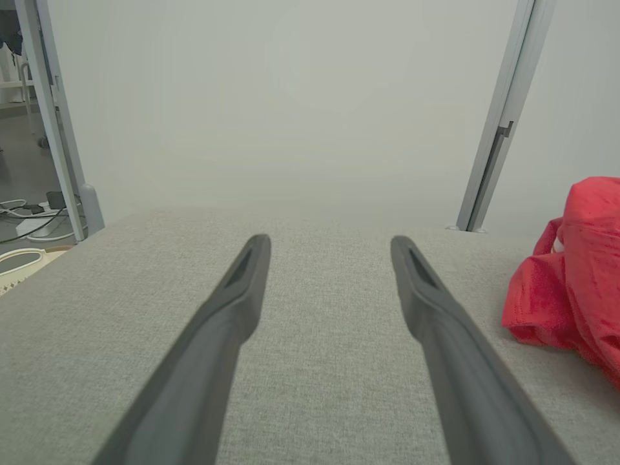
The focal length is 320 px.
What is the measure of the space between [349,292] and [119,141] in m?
0.776

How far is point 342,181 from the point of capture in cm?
77.9

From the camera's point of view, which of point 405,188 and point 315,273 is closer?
point 315,273

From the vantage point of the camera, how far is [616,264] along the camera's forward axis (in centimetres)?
19.8

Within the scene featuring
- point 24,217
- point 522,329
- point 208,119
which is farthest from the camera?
point 24,217

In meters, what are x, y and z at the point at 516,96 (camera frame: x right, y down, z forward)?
(0.437, -0.289, 0.628)

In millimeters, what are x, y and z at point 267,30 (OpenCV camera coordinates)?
(-88, -417, 652)

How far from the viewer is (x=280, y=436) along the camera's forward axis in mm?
205

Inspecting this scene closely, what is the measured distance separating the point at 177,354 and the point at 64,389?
23.4 cm

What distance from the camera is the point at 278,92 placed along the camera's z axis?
708 mm

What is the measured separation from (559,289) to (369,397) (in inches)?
7.28

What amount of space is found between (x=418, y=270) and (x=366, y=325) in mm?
207

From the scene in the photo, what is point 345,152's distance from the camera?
74.5cm

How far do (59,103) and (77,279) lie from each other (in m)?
0.689

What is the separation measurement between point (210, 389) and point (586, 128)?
2.875ft

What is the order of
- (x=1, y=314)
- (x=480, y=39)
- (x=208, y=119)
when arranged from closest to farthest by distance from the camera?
(x=1, y=314) → (x=480, y=39) → (x=208, y=119)

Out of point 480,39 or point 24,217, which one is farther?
point 24,217

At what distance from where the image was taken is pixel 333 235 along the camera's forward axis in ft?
1.408

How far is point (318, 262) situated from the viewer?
1.208ft

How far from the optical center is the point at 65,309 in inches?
11.97

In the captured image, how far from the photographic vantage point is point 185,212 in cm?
49.9

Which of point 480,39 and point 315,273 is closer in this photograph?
point 315,273

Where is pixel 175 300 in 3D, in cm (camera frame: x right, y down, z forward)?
(-12.4, 6.4, 31.1)
